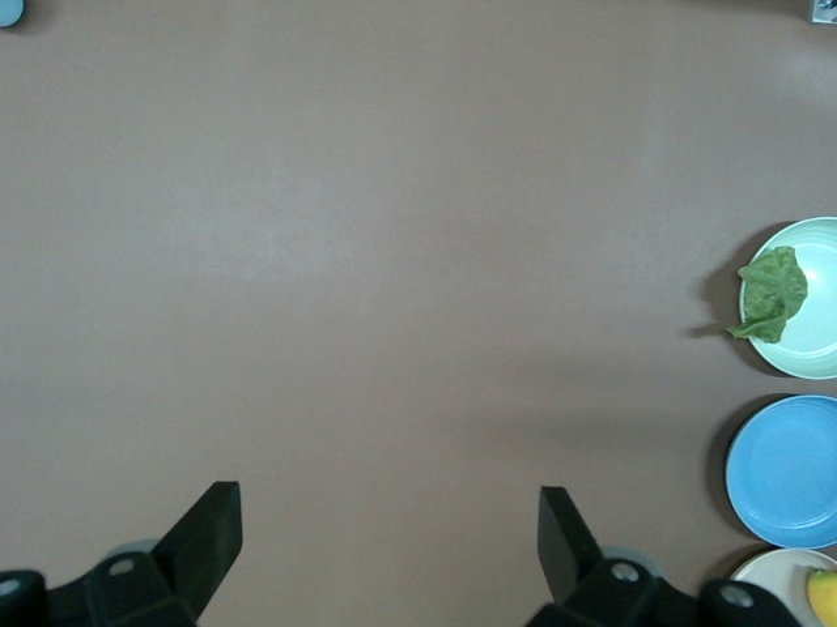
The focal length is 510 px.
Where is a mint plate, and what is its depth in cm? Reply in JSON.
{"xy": [818, 340], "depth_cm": 63.1}
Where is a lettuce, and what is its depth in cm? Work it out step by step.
Position in the image: (774, 294)
Edge pixels: (762, 340), (779, 247)
Span in pixels = √((779 - 762)² + (340 - 247)²) = 95 px
Real span ≈ 11.3 cm
Distance = focal length · real span / span in pixels = 510 · 11.3 / 95 = 60.7 cm
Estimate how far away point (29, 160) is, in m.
0.619
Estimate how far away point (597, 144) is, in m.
0.619
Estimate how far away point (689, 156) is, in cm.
62.0
